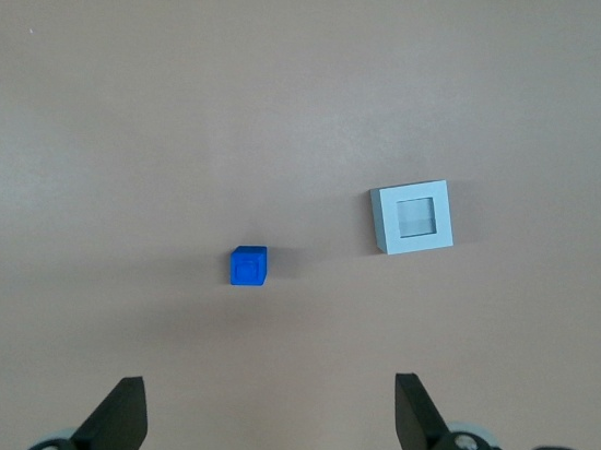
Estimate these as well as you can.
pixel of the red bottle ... Not found.
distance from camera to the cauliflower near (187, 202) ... No cauliflower in view.
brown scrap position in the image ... Not in view.
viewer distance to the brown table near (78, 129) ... 25.0 inches.
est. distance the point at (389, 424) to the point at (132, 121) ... 24.6 inches.
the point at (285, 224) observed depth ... 25.5 inches.
